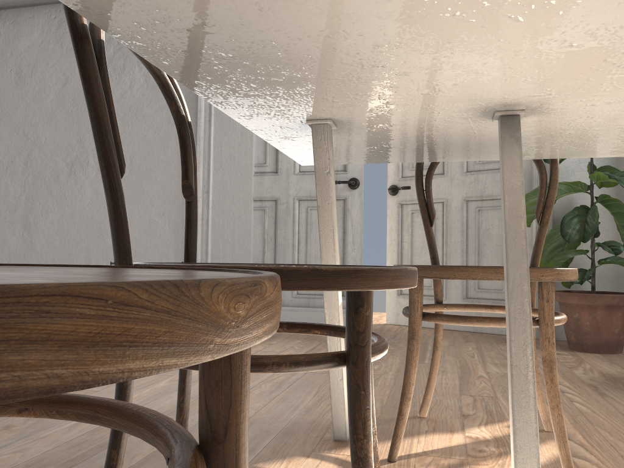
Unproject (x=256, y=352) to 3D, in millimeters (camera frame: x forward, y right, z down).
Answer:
(2670, -275, 562)

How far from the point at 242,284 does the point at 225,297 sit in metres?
0.02

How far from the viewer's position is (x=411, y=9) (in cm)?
62

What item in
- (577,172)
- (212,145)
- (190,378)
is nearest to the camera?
(190,378)

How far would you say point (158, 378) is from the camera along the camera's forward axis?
205 centimetres

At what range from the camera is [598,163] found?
330cm

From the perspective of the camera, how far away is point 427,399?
62.2 inches

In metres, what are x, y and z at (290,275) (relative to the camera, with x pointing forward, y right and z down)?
(0.64, -0.03, 0.04)

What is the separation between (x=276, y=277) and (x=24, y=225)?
4.60m

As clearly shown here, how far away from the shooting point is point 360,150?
55.9 inches

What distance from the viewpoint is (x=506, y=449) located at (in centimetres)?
133

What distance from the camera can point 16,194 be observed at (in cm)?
430

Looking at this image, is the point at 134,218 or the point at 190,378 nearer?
the point at 190,378

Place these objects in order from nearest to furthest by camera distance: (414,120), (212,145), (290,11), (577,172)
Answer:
(290,11) → (414,120) → (577,172) → (212,145)

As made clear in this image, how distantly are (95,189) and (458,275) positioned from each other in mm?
3588

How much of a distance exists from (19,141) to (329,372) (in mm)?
3984

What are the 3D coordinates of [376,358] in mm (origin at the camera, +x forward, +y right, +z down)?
(752, 90, 167)

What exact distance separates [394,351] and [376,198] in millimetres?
42678

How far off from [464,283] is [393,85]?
116 inches

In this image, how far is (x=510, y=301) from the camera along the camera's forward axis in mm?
899

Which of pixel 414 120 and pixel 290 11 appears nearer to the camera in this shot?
pixel 290 11

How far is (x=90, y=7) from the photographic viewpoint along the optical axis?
0.63 m

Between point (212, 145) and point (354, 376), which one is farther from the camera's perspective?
point (212, 145)
